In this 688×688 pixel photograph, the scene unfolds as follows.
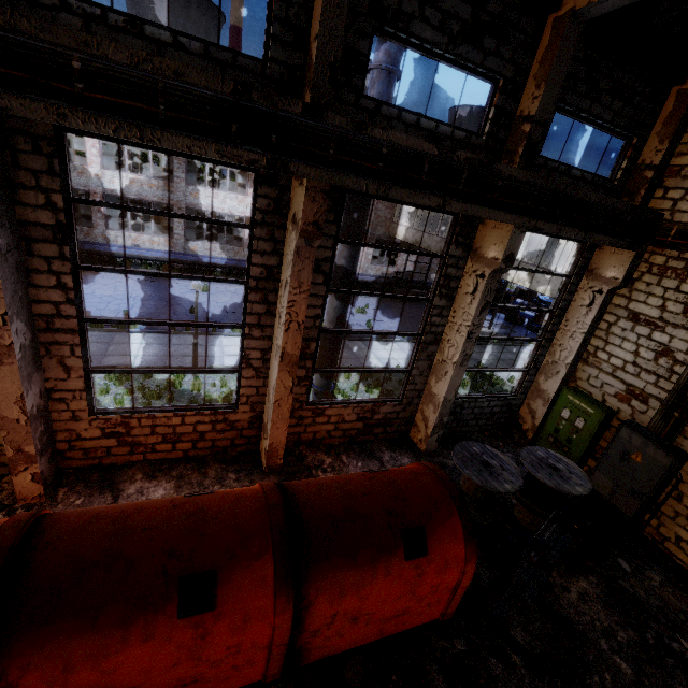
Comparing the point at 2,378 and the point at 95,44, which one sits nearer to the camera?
the point at 95,44

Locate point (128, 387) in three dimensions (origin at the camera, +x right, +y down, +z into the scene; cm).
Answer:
(-681, 138, 1088)

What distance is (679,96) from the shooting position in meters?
8.12

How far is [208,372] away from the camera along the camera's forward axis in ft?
24.3

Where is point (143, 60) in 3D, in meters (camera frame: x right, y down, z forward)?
(-2.47, -3.50, 4.25)

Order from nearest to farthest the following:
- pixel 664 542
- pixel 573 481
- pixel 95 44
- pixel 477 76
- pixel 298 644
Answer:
pixel 95 44 < pixel 298 644 < pixel 477 76 < pixel 573 481 < pixel 664 542

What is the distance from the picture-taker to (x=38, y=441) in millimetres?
6160

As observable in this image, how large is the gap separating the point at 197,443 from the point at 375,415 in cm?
462

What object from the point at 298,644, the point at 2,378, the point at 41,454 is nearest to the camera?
the point at 298,644

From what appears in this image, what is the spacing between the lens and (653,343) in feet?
28.9

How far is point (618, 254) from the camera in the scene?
9234mm

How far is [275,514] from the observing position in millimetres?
4754

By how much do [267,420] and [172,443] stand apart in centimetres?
219

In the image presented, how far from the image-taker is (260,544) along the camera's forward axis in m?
4.46

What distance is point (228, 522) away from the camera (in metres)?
4.55

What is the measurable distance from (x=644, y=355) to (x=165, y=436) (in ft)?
39.5

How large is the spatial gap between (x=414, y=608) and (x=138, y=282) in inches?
819

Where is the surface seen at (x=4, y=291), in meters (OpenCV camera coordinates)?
(-4.90, -0.75, 4.97)

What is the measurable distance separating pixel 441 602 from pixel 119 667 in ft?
14.9

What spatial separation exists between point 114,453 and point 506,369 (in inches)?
422

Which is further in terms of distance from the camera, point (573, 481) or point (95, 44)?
point (573, 481)

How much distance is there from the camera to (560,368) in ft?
34.9

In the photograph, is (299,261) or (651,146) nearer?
(299,261)
